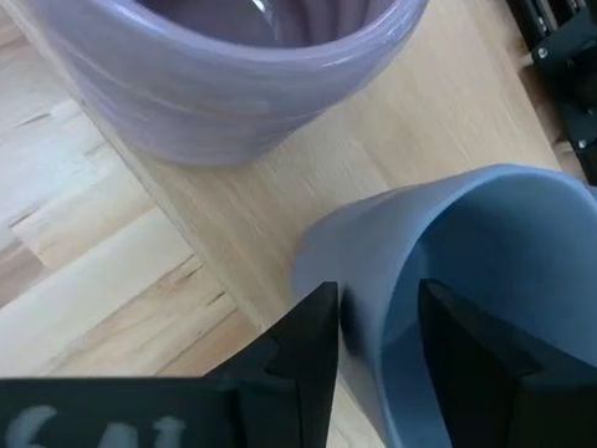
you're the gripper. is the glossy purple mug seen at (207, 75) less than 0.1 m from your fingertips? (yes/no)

Yes.

